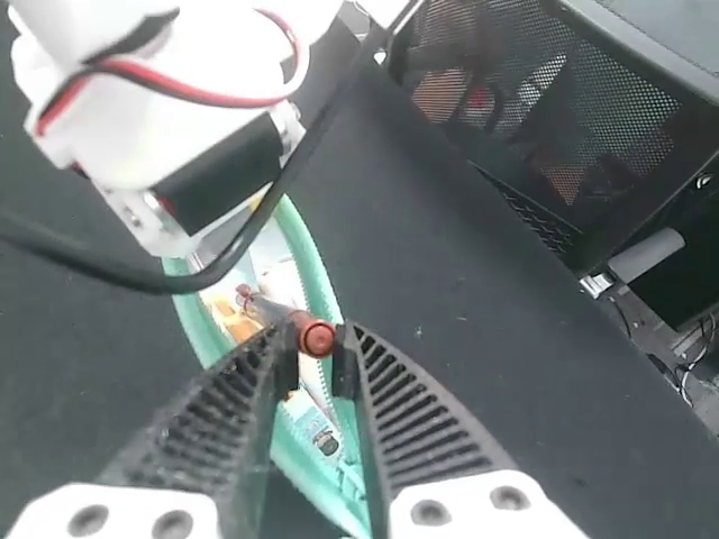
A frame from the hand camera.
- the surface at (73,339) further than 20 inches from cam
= No.
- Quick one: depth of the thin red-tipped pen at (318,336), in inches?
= 5.2
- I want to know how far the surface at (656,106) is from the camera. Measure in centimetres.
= 45.5
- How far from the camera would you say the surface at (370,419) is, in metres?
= 0.098
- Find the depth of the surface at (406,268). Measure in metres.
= 0.425
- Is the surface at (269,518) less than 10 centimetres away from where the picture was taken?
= No.
